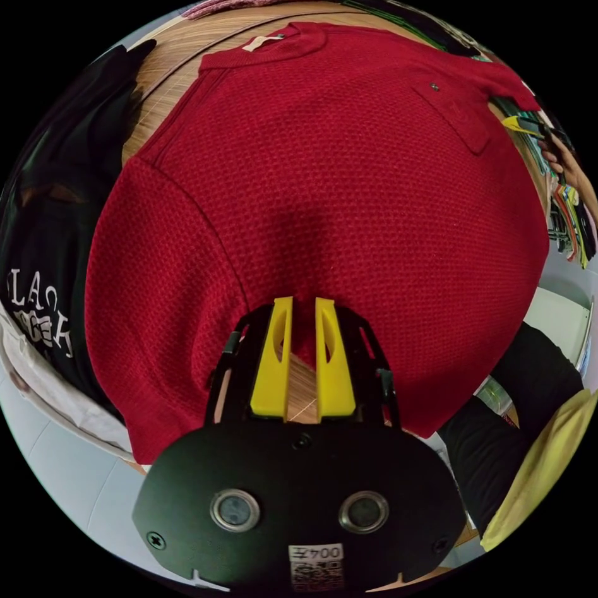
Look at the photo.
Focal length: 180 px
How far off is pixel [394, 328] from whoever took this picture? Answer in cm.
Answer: Roughly 16.8cm
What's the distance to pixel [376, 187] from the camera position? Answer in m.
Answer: Roughly 0.134m
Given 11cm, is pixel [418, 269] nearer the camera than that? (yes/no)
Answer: No
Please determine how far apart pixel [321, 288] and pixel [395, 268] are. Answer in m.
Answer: Roughly 0.074m
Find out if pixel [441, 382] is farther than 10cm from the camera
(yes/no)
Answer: Yes
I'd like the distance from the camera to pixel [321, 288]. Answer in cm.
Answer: Roughly 15.5cm
